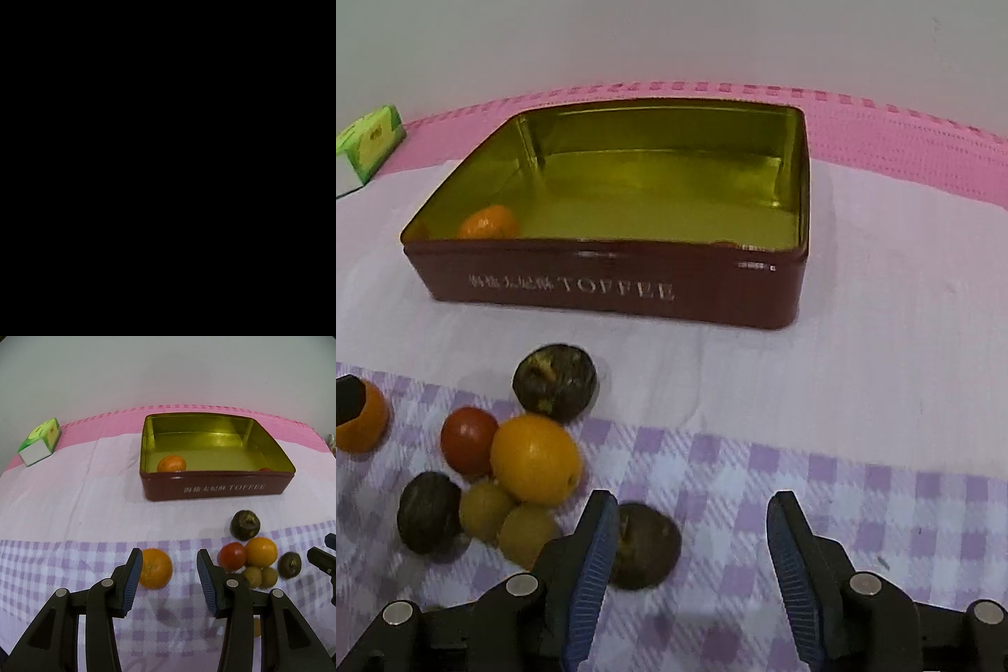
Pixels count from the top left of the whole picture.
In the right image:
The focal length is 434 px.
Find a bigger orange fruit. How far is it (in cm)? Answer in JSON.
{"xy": [535, 457], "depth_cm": 15.7}
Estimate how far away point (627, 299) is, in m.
0.214
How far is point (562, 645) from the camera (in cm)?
6.4
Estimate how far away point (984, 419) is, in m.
0.183
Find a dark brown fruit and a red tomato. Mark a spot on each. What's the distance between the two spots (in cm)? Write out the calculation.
Dark brown fruit: at (556, 383), depth ≈ 18.2 cm
Red tomato: at (468, 442), depth ≈ 16.7 cm
Offset across the image ≈ 4.4 cm
Depth offset = 18.2 − 16.7 = 1.5 cm
Distance = √(offset across the image² + depth offset²) = √(4.4² + 1.5²) = 4.6 cm
